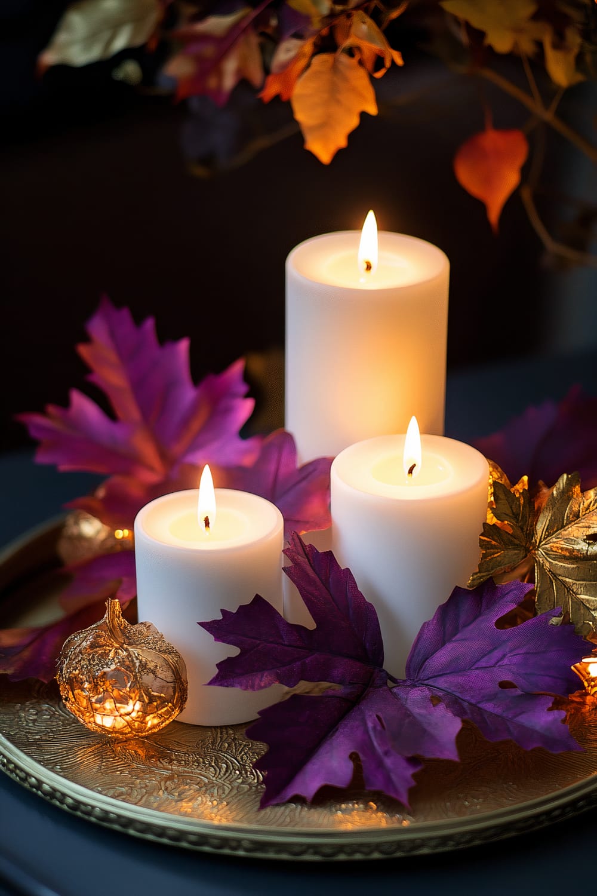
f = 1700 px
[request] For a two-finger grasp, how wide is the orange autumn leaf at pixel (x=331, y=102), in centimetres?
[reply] approximately 3.9 cm
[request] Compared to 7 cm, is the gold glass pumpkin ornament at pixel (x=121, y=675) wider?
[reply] no
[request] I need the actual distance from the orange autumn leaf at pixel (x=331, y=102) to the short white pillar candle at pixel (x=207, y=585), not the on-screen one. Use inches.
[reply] approximately 9.1 in
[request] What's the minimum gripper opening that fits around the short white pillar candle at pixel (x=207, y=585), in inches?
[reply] approximately 2.5 in
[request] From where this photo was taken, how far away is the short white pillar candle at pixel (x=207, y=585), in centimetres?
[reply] approximately 75.5 cm
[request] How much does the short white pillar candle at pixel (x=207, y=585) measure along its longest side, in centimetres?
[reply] approximately 10.5 cm
